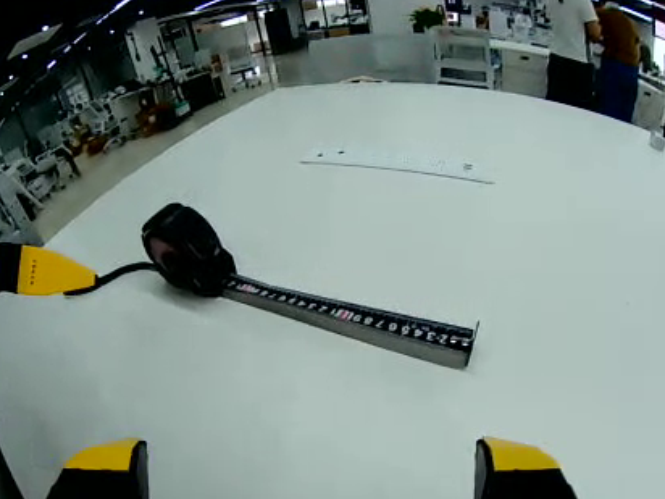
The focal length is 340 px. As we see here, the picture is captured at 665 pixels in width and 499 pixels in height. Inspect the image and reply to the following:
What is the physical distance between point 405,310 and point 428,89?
798 mm

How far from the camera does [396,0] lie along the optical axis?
13.502ft

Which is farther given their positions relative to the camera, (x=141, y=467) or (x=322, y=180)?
(x=322, y=180)

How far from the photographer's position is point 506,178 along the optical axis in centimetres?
43.0

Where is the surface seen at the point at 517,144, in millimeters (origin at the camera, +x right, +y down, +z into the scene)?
(324, -191, 522)

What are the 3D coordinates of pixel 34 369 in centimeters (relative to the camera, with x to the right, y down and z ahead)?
(-34.8, 13.0, 26.9)

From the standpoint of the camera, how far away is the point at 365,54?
1045 mm

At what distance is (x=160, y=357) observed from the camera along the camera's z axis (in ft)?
0.88

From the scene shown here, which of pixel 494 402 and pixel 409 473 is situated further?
pixel 494 402

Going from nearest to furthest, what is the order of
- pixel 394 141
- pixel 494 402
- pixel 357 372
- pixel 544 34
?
pixel 494 402 → pixel 357 372 → pixel 394 141 → pixel 544 34

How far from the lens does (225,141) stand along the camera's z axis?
0.71 meters

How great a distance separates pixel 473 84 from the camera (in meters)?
2.44

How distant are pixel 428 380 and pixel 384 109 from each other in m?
0.65

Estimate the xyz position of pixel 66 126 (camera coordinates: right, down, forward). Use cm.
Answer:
(-388.8, -197.0, 374.2)

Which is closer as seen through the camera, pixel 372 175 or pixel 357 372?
pixel 357 372

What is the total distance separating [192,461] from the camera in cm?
19.1

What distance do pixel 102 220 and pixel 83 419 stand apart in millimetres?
421

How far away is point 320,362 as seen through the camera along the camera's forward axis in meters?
0.25

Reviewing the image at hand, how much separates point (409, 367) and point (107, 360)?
28.0 centimetres

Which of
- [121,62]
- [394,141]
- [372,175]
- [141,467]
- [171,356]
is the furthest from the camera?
[121,62]

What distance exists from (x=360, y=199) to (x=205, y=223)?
198mm

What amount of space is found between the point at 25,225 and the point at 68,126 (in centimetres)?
457.3

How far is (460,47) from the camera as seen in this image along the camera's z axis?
2.44 m
